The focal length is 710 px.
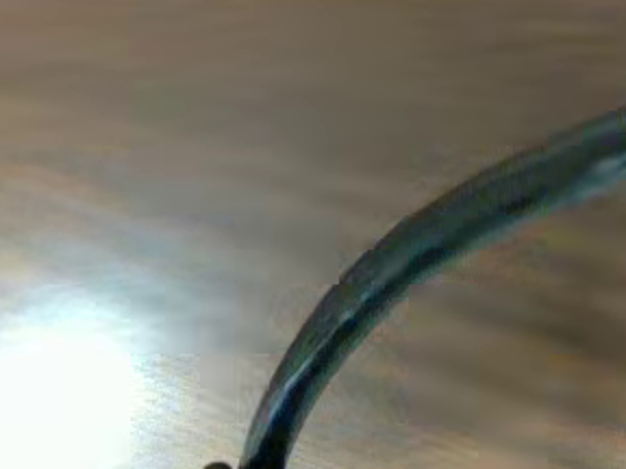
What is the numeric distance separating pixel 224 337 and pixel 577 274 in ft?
0.221

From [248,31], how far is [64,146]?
5.6 cm

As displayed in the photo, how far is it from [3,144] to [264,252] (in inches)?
3.18

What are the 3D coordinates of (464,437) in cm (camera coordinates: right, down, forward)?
(2.5, 3.4, 11.7)

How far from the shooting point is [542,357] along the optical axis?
11.0cm

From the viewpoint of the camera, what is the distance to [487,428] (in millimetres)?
115

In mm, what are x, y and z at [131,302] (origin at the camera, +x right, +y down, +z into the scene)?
(-40, 15, 153)

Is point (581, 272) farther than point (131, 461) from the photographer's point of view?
No

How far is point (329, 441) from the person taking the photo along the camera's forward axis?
0.130 m

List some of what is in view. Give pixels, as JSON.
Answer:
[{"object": "cable", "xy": [555, 150]}]

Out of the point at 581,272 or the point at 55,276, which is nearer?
the point at 581,272

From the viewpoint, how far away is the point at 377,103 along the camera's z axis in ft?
0.395

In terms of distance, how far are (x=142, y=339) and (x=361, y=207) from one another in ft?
0.199

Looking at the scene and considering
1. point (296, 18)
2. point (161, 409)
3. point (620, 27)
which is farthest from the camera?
point (161, 409)

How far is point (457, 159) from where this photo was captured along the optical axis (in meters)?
0.114

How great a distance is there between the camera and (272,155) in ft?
0.431

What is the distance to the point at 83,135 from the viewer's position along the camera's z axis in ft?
0.512

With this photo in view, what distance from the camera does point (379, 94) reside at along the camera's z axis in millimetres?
120
